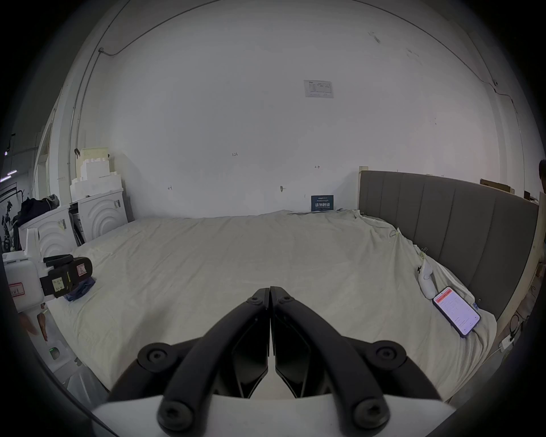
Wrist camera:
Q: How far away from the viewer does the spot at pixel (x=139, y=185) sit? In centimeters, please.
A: I'd estimate 124.1 cm.
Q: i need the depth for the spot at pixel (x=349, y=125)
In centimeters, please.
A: I'd estimate 102.0 cm.
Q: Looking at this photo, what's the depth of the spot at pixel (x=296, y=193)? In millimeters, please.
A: The depth is 1197 mm.
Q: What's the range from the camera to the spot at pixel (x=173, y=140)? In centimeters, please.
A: It's roughly 111.3 cm from the lens.
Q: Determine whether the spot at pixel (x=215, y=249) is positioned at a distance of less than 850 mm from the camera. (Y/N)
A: Y
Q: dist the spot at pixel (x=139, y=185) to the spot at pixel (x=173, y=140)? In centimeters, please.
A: About 61.0 cm, straight-line.
